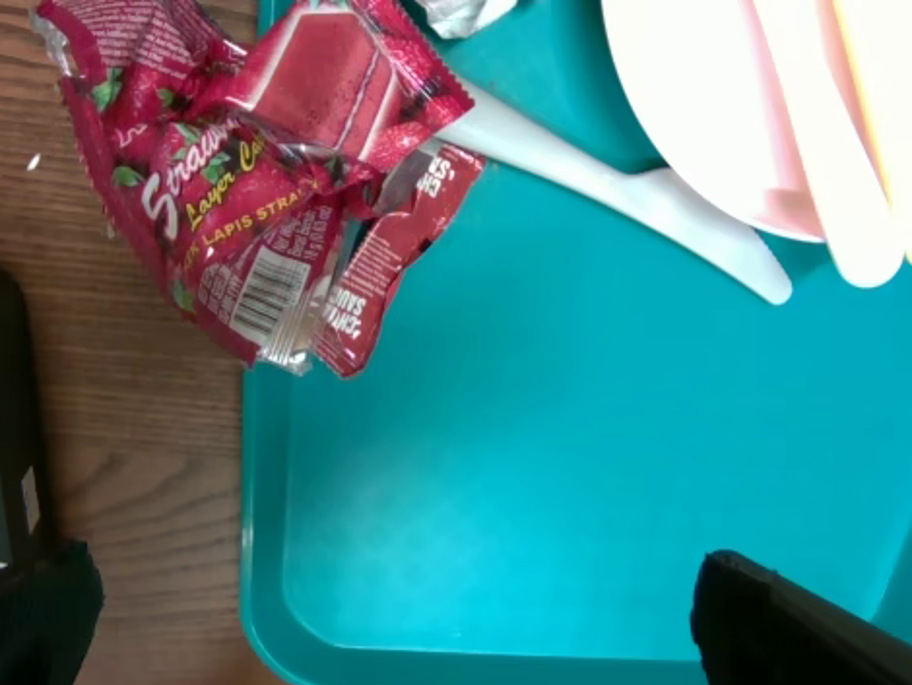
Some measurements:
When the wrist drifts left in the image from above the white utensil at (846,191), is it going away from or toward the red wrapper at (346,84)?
toward
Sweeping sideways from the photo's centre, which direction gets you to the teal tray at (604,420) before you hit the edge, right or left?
right
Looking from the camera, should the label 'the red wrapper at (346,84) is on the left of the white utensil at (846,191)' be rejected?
no
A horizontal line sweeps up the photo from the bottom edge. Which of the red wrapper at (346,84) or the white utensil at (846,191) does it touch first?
the white utensil
